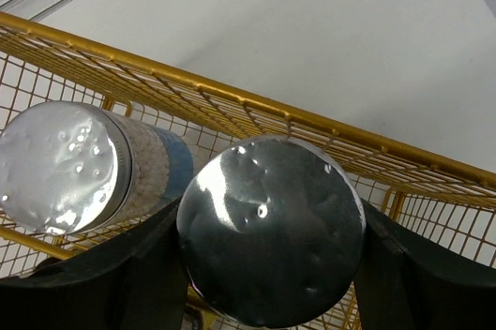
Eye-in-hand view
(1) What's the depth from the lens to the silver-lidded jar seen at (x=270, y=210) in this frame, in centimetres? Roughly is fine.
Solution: About 11 centimetres
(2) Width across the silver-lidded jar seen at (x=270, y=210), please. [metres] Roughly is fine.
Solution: About 0.06 metres
